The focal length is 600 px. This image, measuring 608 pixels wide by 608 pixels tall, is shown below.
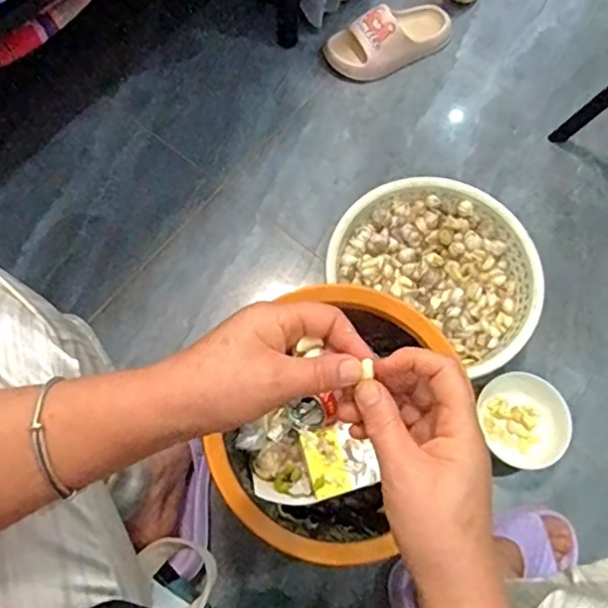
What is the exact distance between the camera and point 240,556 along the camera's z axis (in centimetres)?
78.9

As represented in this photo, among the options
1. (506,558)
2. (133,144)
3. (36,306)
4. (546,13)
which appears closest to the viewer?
(36,306)

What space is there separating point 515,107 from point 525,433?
558mm

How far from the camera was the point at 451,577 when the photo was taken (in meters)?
0.314

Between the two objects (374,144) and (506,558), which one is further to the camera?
(374,144)

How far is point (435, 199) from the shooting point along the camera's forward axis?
0.868m

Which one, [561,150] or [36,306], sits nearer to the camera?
[36,306]

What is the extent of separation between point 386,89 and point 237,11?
0.299 m

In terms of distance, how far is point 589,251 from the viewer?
36.77 inches

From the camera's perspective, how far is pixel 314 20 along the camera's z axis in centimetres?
98.4

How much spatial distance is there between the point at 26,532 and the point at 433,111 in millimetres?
883

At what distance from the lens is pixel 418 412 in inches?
14.92

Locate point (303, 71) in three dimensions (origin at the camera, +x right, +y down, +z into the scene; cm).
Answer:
(-0.2, -41.4, 103.9)

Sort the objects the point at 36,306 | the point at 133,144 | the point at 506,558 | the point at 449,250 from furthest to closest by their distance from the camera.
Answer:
the point at 133,144 → the point at 449,250 → the point at 506,558 → the point at 36,306

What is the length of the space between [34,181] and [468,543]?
2.921 feet

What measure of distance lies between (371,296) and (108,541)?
0.334 m

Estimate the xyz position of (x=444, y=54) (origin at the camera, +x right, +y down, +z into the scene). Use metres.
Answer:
(0.255, -0.455, 1.062)

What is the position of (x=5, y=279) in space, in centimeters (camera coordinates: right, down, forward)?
(-22.1, -1.9, 44.0)

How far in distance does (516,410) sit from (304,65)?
26.65 inches

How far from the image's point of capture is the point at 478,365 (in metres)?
0.784

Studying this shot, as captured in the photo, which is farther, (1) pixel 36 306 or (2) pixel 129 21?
(2) pixel 129 21

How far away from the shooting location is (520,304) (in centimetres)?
83.5

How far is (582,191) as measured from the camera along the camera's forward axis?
0.966 metres
